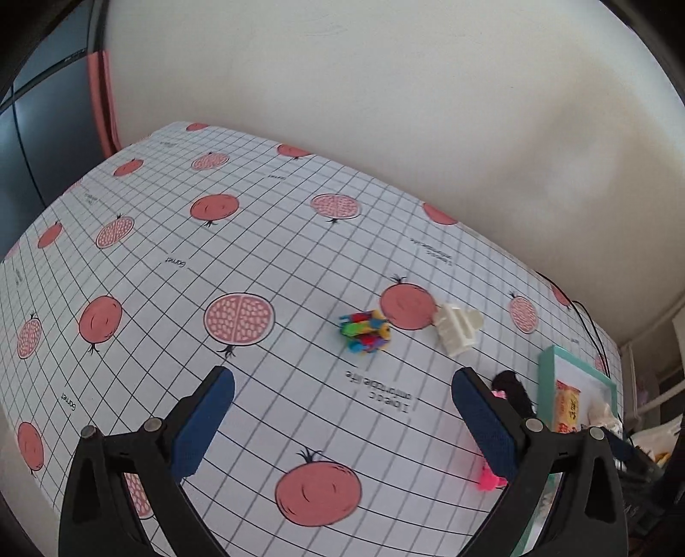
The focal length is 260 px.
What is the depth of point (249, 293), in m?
0.26
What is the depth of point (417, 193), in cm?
48.3
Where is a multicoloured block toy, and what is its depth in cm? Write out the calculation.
Pixel: (367, 329)
Edges: (345, 336), (389, 327)
Size in the image = √((389 − 345)² + (336 − 327)²) = 45 px
True size ≈ 4.1 cm
Distance from the camera = focal length × true size / size in the image = 260 × 4.1 / 45 = 23.7 cm
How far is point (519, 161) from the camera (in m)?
0.34
